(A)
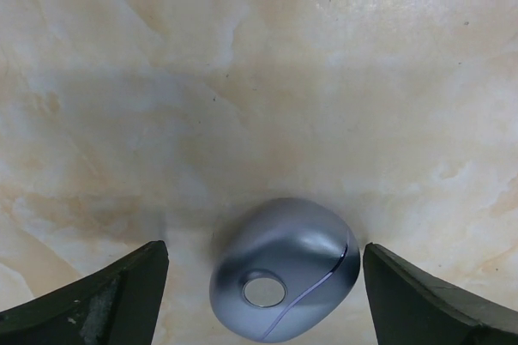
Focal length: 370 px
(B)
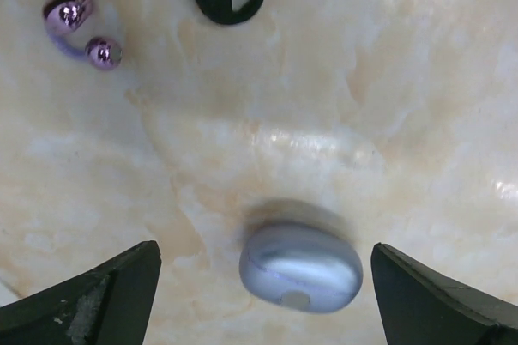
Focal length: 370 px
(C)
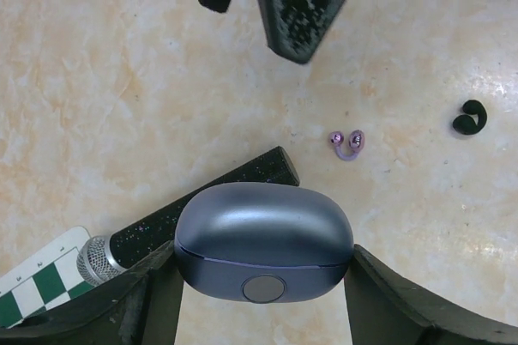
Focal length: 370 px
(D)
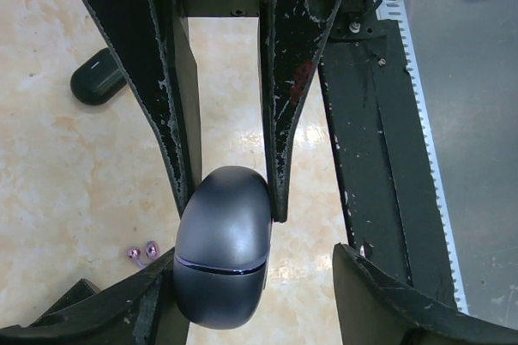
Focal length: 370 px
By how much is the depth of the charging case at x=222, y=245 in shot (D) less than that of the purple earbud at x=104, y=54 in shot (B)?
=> 3.9cm.
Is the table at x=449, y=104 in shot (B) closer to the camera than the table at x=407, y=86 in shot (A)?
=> No.
